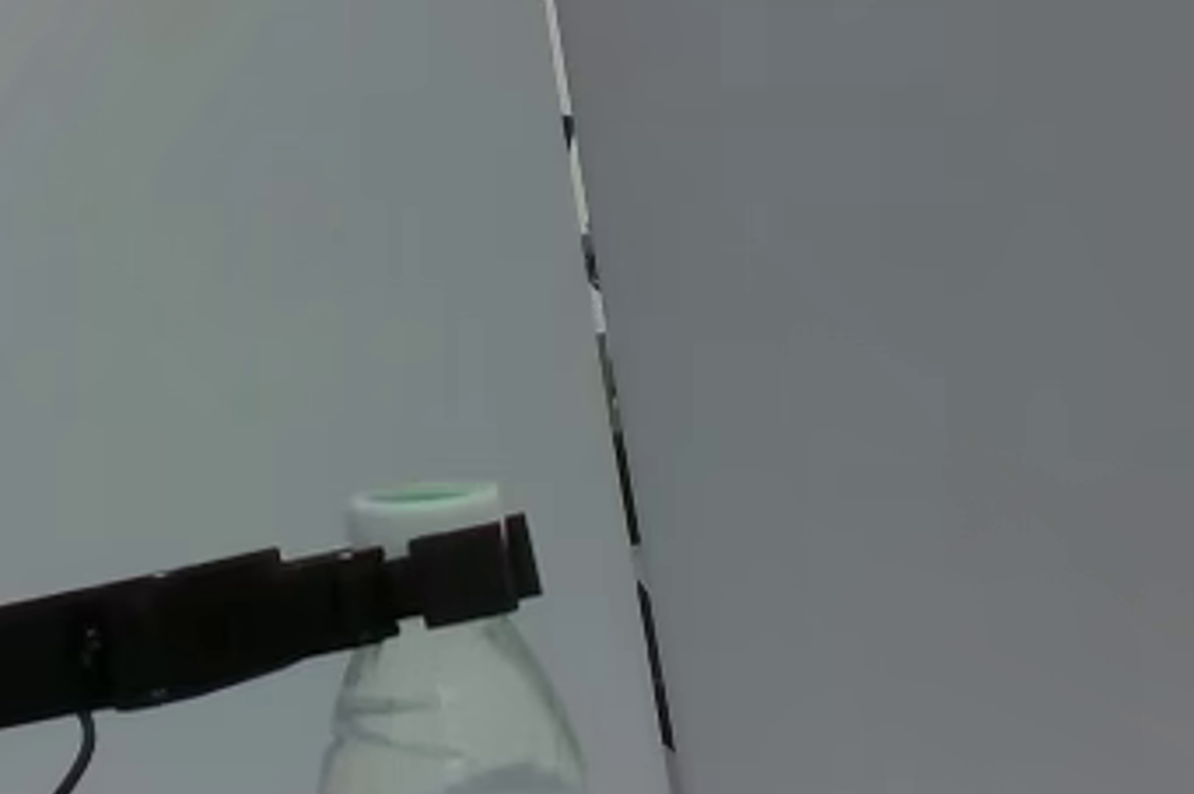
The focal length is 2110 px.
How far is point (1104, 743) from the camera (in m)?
0.67
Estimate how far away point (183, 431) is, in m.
0.85
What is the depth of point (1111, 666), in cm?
66.5
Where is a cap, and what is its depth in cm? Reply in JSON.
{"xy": [393, 519], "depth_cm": 43.7}
